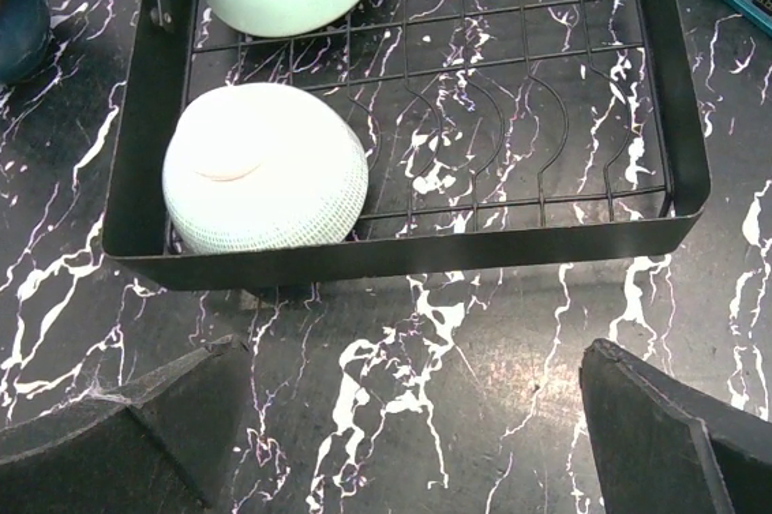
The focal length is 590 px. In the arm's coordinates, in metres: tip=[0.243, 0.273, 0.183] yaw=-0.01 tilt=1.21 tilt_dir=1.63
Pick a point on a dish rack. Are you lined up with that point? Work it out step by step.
Dish rack: at (498, 71)
Going straight down, the gripper lands at: (476, 421)
Gap right in the picture ≈ 0.020 m
Gap up in the picture ≈ 0.212 m
Picture right, in the arm's axes = (cos(yaw), sin(yaw)) = (cos(-0.01), sin(-0.01)) = (1.000, -0.010)
Picture up, in the arm's axes = (-sin(yaw), cos(yaw)) = (0.010, 1.000)
Move = gap right · picture right + gap up · picture up = 0.020 · (1.000, -0.010) + 0.212 · (0.010, 1.000) = (0.022, 0.212) m
Goal = tip + move = (0.243, 0.273) + (0.022, 0.212) = (0.265, 0.485) m
Distance to move = √(0.022² + 0.212²) = 0.213 m
Lined up (within 0.02 m)? 0.213 ≥ 0.02, so no
